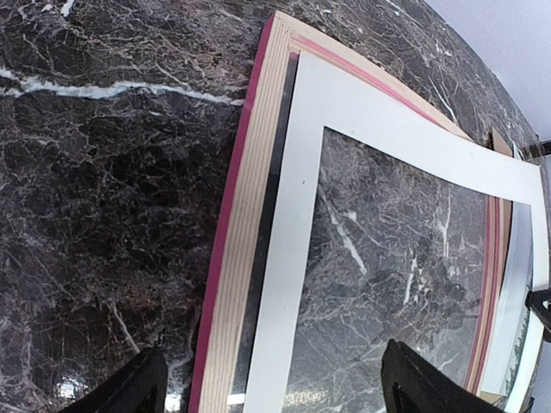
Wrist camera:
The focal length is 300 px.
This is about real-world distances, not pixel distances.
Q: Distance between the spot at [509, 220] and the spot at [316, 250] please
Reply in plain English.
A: Approximately 35.8cm.
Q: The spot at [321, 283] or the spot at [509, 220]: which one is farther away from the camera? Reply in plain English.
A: I'd go with the spot at [509, 220].
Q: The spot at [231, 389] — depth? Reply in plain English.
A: Depth: 14.3cm.
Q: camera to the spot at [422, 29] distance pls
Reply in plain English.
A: Roughly 28.7cm from the viewpoint.
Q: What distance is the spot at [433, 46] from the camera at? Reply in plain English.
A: About 29.1cm.
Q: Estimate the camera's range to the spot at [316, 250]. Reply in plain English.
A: Somewhere near 17.8cm.
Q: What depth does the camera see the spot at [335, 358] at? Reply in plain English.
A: Its depth is about 17.6cm.
